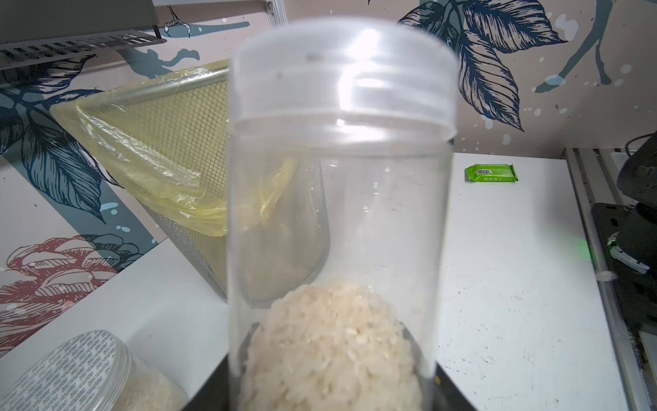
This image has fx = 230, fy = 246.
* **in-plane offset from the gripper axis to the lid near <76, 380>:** left by 19.0 centimetres; down by 10.5 centimetres
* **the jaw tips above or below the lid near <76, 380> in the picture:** above
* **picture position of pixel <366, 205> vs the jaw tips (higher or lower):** higher
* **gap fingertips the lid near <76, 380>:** 22.0 centimetres
